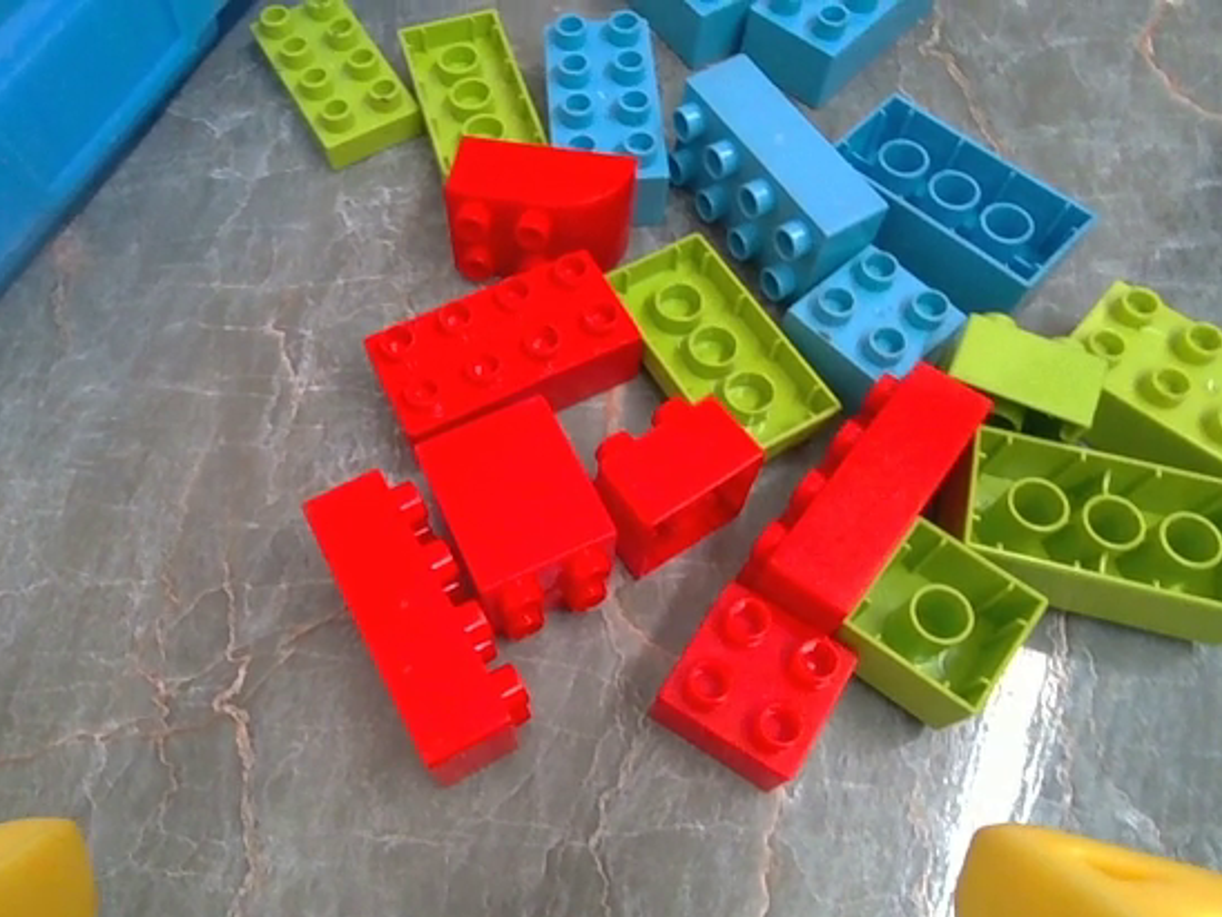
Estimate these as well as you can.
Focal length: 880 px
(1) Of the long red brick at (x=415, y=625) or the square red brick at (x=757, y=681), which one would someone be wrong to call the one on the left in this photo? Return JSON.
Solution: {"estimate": "the square red brick"}
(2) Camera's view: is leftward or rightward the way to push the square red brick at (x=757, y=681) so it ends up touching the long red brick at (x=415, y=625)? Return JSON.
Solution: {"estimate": "leftward"}
